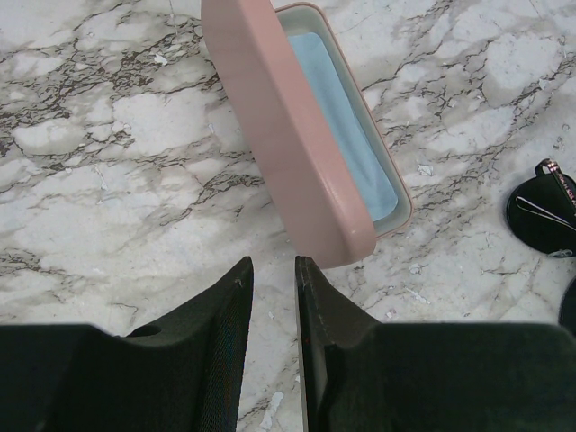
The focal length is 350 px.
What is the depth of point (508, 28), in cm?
26.9
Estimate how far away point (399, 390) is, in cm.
3.0
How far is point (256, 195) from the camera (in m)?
0.225
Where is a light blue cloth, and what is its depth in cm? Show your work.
Position in the image: (373, 184)
Edge pixels: (302, 34), (387, 214)
Span in pixels = sqrt((387 - 302)^2 + (214 - 34)^2) = 199 px
Real span: about 13.7 cm
Distance = focal length * real span / span in pixels = 350 * 13.7 / 199 = 24.1 cm
